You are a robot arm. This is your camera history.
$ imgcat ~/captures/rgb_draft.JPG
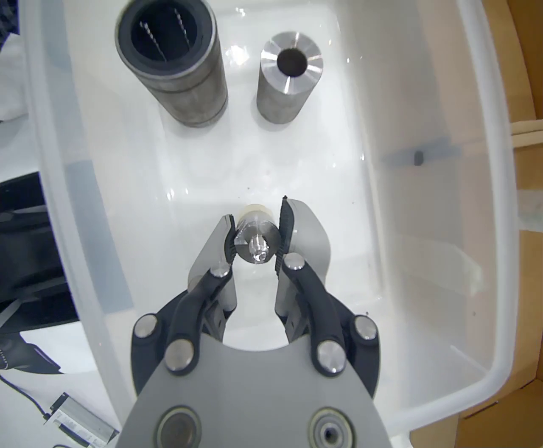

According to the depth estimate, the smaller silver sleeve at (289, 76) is 12.3 cm from the camera.
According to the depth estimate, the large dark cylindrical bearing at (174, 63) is 9.7 cm from the camera.
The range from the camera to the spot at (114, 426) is 76.3 cm.
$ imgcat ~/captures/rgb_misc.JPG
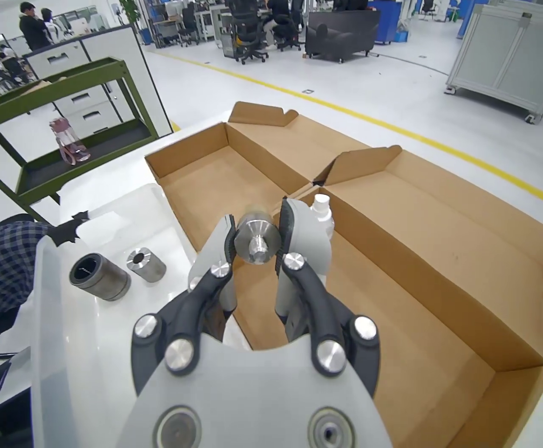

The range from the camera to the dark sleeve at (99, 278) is 28.1 cm.
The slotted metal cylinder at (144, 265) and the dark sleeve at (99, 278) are 6.1 cm apart.
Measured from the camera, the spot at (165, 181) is 49.3 cm away.
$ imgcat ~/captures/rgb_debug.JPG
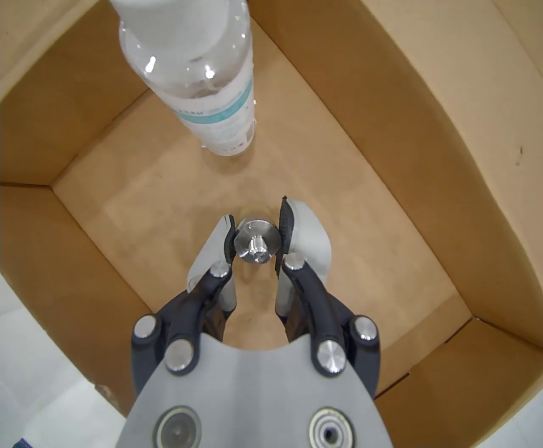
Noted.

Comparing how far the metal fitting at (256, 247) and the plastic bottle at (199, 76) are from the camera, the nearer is the plastic bottle.
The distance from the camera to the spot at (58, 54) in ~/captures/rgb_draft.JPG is 15.0 cm.
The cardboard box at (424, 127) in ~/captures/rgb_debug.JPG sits 9.7 cm from the camera.
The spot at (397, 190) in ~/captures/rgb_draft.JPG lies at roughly 15.0 cm from the camera.
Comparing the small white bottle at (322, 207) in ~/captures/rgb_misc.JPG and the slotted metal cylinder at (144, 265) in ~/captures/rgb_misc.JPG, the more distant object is the slotted metal cylinder.
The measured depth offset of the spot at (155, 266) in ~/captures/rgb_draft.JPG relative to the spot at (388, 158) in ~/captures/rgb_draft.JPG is 2.6 cm.
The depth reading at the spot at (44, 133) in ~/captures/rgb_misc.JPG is 234.4 cm.
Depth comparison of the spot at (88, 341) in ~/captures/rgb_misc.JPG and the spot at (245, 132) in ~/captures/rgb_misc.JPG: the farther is the spot at (245, 132) in ~/captures/rgb_misc.JPG.
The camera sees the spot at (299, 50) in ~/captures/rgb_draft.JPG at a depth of 11.7 cm.
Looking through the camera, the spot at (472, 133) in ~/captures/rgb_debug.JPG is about 8.7 cm away.
